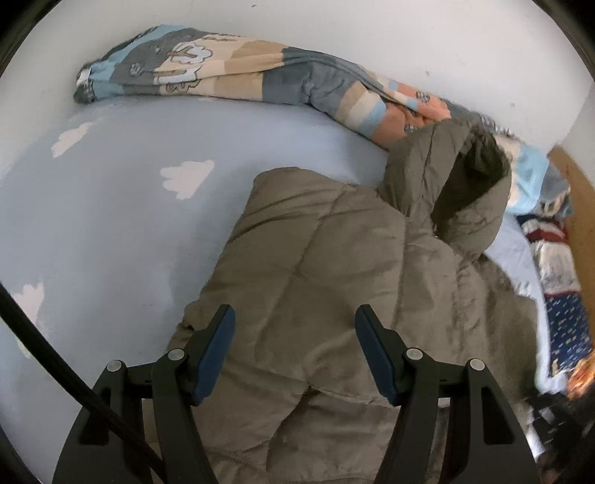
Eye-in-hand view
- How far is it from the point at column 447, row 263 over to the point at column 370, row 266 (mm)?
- I get 99 mm.
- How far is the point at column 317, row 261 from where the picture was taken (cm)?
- Roughly 16.4 cm.
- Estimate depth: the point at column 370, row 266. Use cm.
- The camera is 16.6 cm from the point at column 370, row 266.
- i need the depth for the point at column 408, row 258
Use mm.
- The point at column 408, row 258 sits about 179 mm away.
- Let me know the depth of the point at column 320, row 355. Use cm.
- I'd say 13.1 cm.
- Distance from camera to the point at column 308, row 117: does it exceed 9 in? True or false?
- true
